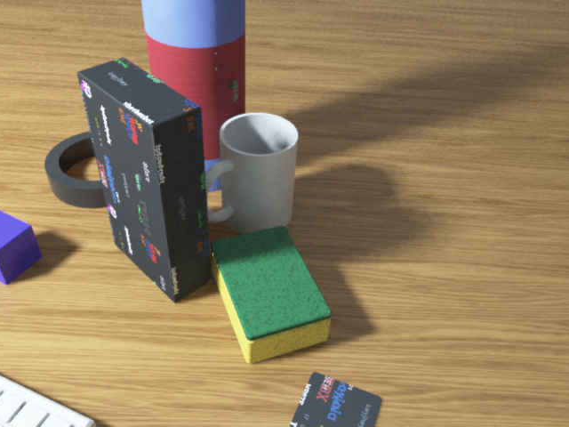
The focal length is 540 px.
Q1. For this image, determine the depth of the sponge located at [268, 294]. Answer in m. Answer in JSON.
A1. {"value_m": 0.413}

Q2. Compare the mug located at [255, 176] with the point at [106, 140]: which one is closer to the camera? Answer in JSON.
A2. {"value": "point at [106, 140]"}

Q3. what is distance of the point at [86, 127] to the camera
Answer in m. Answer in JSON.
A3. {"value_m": 0.630}

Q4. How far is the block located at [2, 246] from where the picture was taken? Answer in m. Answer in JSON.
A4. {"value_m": 0.432}

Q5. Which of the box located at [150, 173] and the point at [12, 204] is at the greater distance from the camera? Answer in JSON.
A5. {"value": "point at [12, 204]"}

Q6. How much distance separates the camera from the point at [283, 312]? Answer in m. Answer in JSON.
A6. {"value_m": 0.401}

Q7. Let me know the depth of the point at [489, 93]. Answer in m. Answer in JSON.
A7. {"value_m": 0.742}

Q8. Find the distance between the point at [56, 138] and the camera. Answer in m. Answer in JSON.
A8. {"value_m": 0.612}

